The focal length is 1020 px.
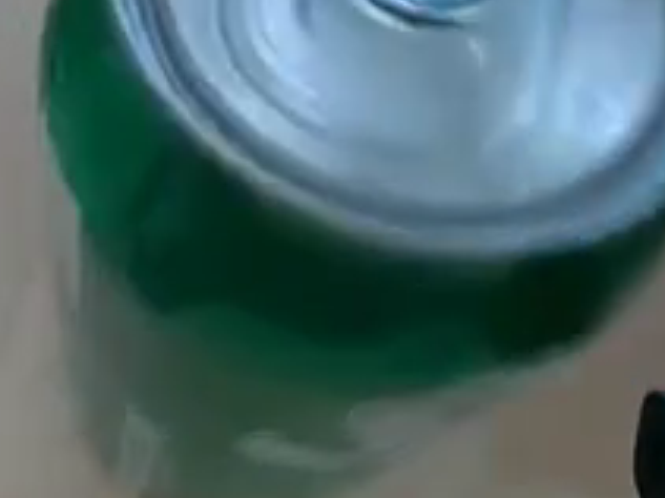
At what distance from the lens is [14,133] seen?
0.204 metres

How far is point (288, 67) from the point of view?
0.098 meters

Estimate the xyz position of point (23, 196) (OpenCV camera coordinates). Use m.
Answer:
(-0.062, -0.010, 0.199)

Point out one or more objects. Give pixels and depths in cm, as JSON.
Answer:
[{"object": "can", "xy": [398, 92], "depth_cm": 9.9}]

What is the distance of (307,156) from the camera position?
0.095 m

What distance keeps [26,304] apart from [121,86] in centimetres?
10.7

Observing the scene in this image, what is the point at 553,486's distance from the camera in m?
0.205

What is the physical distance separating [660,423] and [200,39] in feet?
0.193

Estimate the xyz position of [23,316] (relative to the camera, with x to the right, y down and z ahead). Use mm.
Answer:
(-60, 13, 190)

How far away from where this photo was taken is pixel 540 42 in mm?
104

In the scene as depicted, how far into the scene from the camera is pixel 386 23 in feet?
0.331

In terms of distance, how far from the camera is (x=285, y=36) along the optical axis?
0.099 metres

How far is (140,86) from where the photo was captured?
0.095m
